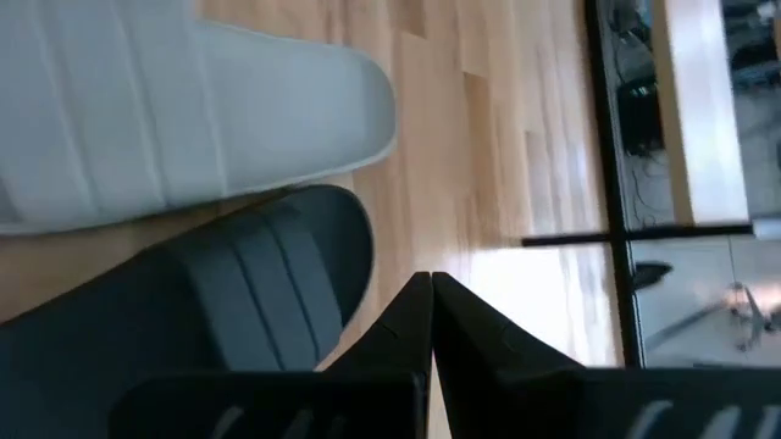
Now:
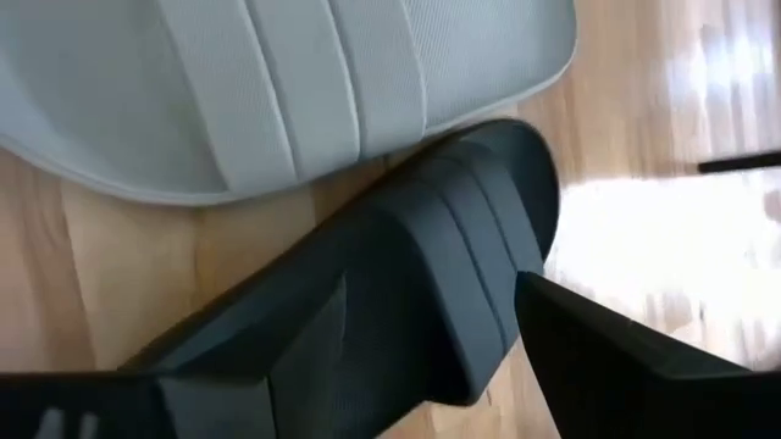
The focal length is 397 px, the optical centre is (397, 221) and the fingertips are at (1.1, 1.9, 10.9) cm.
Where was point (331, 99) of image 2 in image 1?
[133, 155]
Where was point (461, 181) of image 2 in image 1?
[259, 233]
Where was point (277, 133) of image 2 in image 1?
[74, 178]
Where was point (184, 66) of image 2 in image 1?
out of view
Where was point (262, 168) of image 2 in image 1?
[62, 205]
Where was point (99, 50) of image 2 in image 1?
out of view
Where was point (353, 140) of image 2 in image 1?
[152, 190]
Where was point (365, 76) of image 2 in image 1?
[166, 139]
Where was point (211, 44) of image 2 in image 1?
[17, 98]
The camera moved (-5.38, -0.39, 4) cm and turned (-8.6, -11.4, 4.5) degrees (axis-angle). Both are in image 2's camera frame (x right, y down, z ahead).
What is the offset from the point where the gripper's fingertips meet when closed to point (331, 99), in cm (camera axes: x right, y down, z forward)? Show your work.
Same point in image 1: (133, 155)
Lens distortion: small
Without the rotation = (133, 155) rotated by (8.6, 11.4, -4.5) degrees = (223, 119)
Disparity in x = 223 - 331 = -108 px
Pixels from centre = 223 - 397 = -174 px
Depth = (focal length · move right - pixels from centre · move ahead) / disparity = (397 · (-5.38) - (-174) · 4) / (-108) = (-2135.86 - (-696)) / (-108) = -1439.86 / (-108) = 13.3 cm
Right of the camera = (x - centre x) · depth / focal length = (331 - 397) · 13.3 / 397 = -2.2 cm
Down from the camera = (y - centre y) · depth / focal length = (99 - 221) · 13.3 / 397 = -4.1 cm
Offset = (right, down, depth) - fingertips = (-2.2, -4.1, 13.3) - (1.1, 1.9, 10.9) = (-3.3, -6.0, 2.4) cm
If I closed now, would that point be between the fingertips? no
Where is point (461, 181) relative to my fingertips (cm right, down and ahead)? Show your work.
Same point in image 1: (259, 233)
Lens distortion: small
Without the rotation = (259, 233) rotated by (8.6, 11.4, -4.5) degrees = (341, 181)
Disparity in x = 341 - 461 = -120 px
Pixels from centre = 341 - 397 = -56 px
Depth = (focal length · move right - pixels from centre · move ahead) / disparity = (397 · (-5.38) - (-56) · 4) / (-120) = (-2135.86 - (-224)) / (-120) = -1911.86 / (-120) = 15.9 cm
Right of the camera = (x - centre x) · depth / focal length = (461 - 397) · 15.9 / 397 = 2.6 cm
Down from the camera = (y - centre y) · depth / focal length = (181 - 221) · 15.9 / 397 = -1.6 cm
Offset = (right, down, depth) - fingertips = (2.6, -1.6, 15.9) - (1.1, 1.9, 10.9) = (1.5, -3.5, 5.0) cm
If I closed now, would that point be between the fingertips? no
